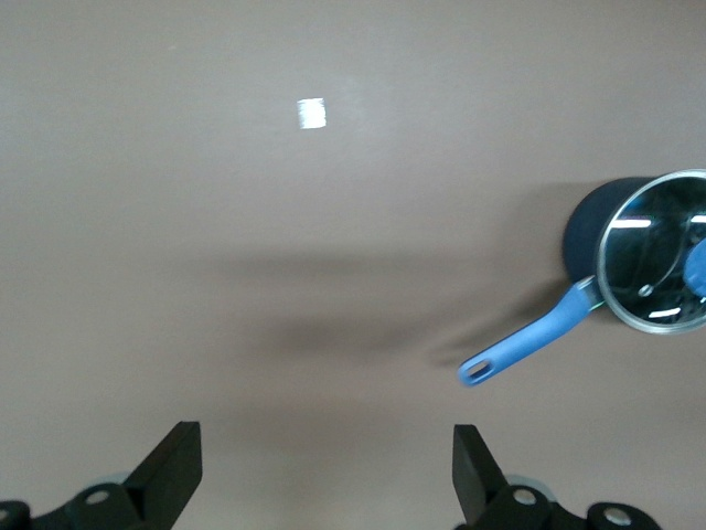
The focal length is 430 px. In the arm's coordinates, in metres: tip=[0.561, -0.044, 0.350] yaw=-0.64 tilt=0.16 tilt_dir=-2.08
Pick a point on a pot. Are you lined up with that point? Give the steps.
Pot: at (607, 251)
Spot straight below the gripper: (341, 249)
Gap right in the picture: about 0.274 m
Gap up in the picture: about 0.008 m
Picture right, in the arm's axes = (cos(yaw), sin(yaw)) = (cos(-0.64), sin(-0.64)) = (0.802, -0.597)
Picture up, in the arm's axes = (-sin(yaw), cos(yaw)) = (0.597, 0.802)
Move = gap right * picture right + gap up * picture up = 0.274 * (0.802, -0.597) + 0.008 * (0.597, 0.802) = (0.225, -0.157) m
New position = tip + move = (0.561, -0.044) + (0.225, -0.157) = (0.786, -0.201) m
Length of the move = sqrt(0.225^2 + (-0.157)^2) = 0.274 m
Lined up (within 0.02 m)? 0.274 >= 0.02, so no
